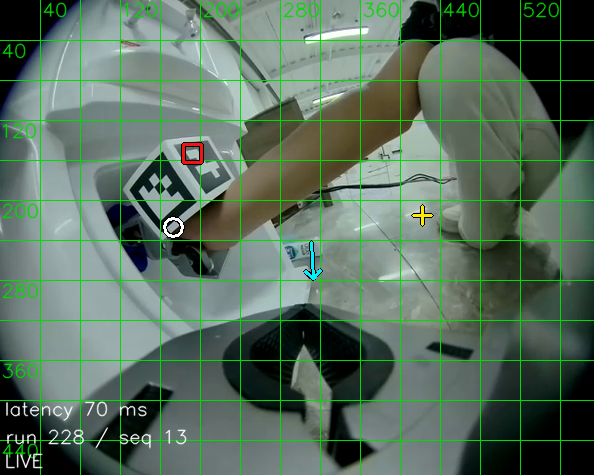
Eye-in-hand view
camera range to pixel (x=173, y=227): 9.7 centimetres
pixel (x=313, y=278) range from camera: 38.5 centimetres
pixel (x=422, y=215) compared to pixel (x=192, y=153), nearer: Pixel (x=192, y=153)
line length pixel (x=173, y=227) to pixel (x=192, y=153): 6.6 centimetres
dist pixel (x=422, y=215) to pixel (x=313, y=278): 47.4 centimetres
